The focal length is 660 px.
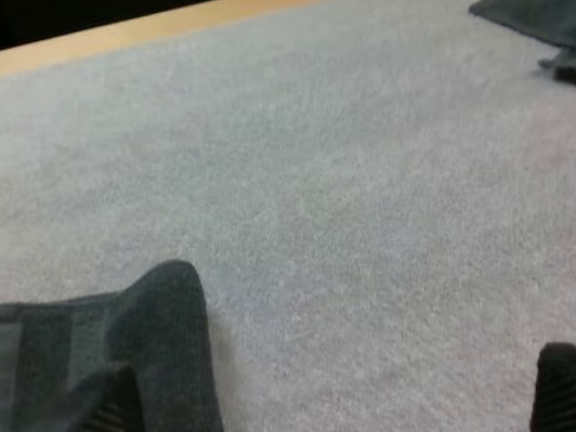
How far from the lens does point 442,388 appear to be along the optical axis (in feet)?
1.171

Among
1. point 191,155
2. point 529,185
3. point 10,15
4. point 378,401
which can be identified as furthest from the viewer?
point 10,15

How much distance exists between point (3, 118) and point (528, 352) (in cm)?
47.8

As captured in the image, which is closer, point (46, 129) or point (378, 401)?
point (378, 401)

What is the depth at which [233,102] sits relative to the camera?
57.8 cm

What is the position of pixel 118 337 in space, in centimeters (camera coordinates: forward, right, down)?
(38.1, -9.7, 7.0)

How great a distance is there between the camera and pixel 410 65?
588 millimetres

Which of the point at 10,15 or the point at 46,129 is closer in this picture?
the point at 46,129

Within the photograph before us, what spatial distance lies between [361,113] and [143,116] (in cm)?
18.7

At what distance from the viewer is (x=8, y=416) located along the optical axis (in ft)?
1.173

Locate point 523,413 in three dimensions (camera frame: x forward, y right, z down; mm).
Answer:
(341, 123, 103)

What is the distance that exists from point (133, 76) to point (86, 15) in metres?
0.602

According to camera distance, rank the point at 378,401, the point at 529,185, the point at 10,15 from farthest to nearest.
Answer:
the point at 10,15 → the point at 529,185 → the point at 378,401

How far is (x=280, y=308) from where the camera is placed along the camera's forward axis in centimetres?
41.0

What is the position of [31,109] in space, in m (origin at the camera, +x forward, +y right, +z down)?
(0.602, -0.228, -0.094)

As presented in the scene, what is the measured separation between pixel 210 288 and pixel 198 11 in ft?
1.277

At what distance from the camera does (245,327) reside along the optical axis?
0.401 metres

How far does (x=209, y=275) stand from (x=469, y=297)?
0.547 ft

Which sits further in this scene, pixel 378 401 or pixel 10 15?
pixel 10 15

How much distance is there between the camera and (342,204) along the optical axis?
471mm

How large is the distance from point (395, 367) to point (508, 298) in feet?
0.278

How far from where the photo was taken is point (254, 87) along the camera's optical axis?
23.28 inches

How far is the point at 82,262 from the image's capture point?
457mm
